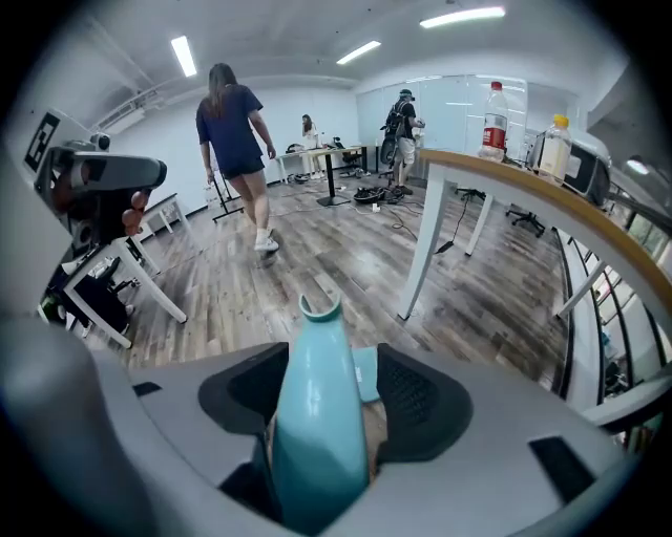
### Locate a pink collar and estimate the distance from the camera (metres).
Pink collar not visible

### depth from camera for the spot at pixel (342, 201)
2.2 meters

